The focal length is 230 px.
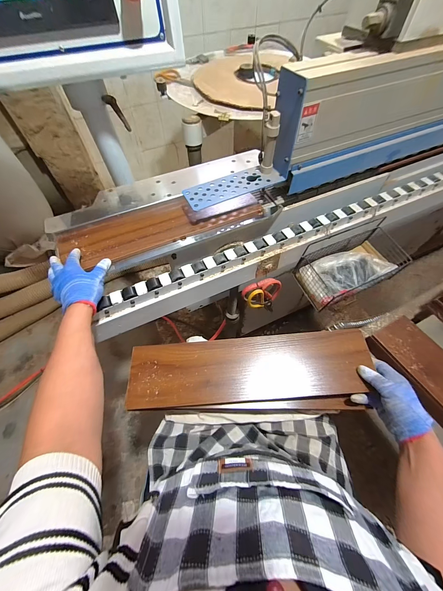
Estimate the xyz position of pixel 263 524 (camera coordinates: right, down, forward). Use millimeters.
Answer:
(39, 213, 218)

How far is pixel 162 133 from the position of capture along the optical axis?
6.331 ft

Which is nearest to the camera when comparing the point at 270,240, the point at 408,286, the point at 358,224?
the point at 270,240

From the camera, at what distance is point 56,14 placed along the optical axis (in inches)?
15.44

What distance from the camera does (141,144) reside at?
2013mm

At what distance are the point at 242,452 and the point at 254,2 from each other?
2.453 m

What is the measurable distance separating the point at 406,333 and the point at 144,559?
66.9 centimetres

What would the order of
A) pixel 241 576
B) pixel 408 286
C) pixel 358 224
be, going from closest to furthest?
pixel 241 576 → pixel 358 224 → pixel 408 286

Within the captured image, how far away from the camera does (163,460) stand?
1.467ft

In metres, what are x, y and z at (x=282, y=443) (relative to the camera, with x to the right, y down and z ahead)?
(0.121, 0.292, 0.464)

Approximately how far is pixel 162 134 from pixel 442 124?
75.14 inches

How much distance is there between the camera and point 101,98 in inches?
20.67

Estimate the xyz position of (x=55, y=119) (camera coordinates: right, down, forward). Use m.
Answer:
(-0.997, -1.057, 1.407)

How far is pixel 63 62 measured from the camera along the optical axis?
435mm

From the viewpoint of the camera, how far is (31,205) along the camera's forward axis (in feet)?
4.990

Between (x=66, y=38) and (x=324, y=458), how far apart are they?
0.896m

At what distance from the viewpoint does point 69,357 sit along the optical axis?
0.345m

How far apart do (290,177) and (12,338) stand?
65.36 inches

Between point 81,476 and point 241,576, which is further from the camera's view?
point 81,476

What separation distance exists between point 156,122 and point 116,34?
5.747ft

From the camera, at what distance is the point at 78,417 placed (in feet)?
1.044

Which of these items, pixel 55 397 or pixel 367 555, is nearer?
pixel 367 555
